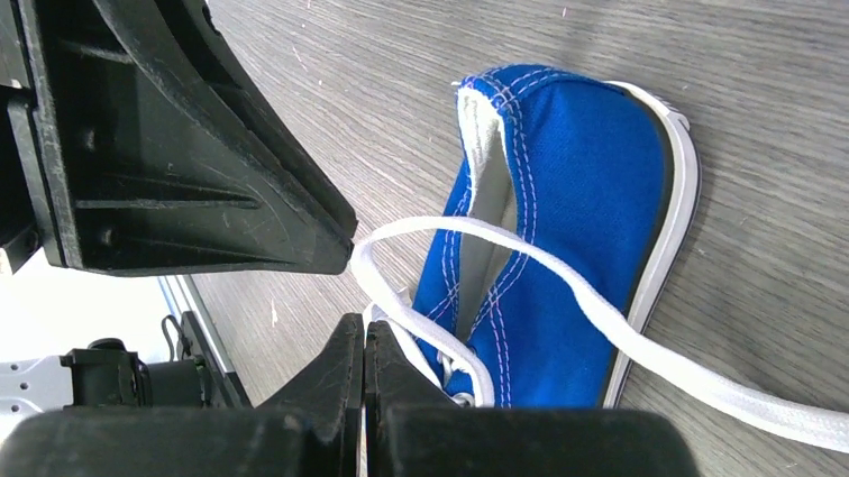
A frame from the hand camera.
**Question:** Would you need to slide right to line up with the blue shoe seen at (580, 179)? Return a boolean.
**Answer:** True

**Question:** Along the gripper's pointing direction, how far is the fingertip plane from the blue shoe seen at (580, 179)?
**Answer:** 0.028 m.

